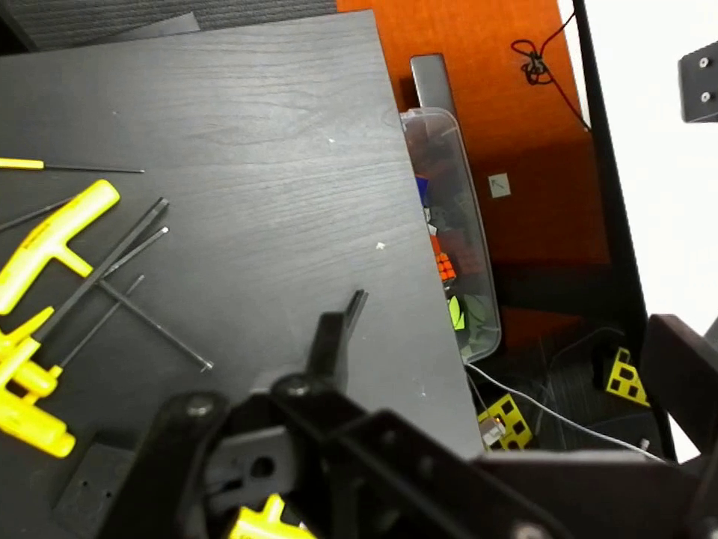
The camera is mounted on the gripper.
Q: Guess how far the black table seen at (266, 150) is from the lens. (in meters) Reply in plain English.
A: The black table seen at (266, 150) is at a depth of 0.412m.
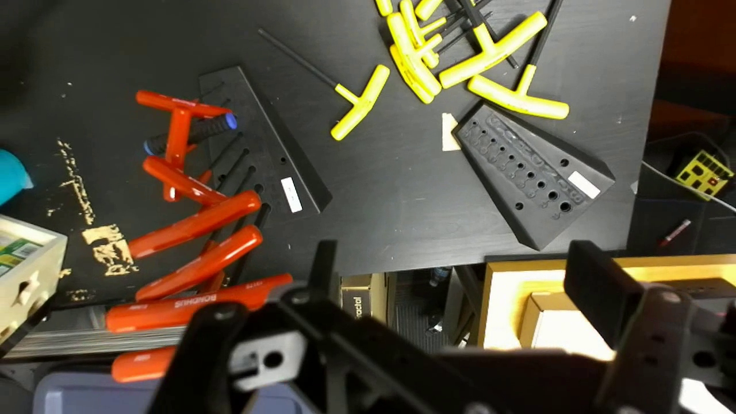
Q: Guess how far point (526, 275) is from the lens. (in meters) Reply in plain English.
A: Point (526, 275) is at a depth of 0.602m.
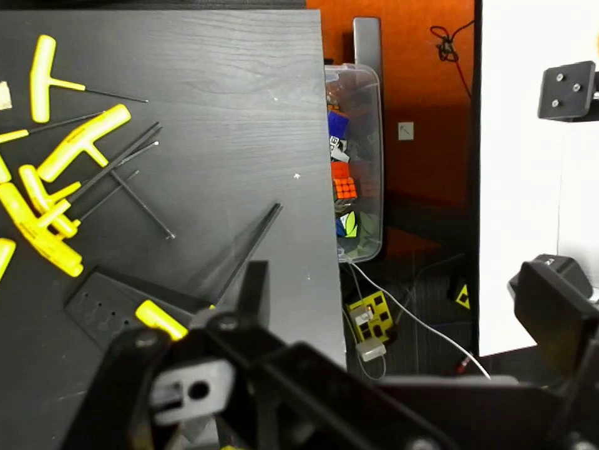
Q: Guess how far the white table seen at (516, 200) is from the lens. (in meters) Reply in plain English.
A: The white table seen at (516, 200) is at a depth of 0.758m.
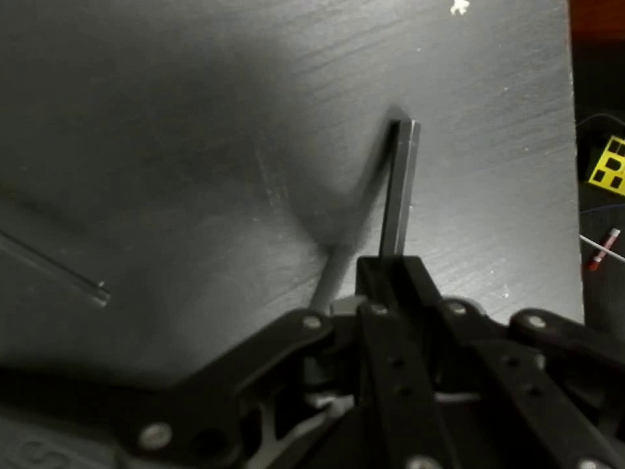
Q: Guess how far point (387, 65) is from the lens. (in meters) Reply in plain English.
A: Point (387, 65) is at a depth of 0.170m.
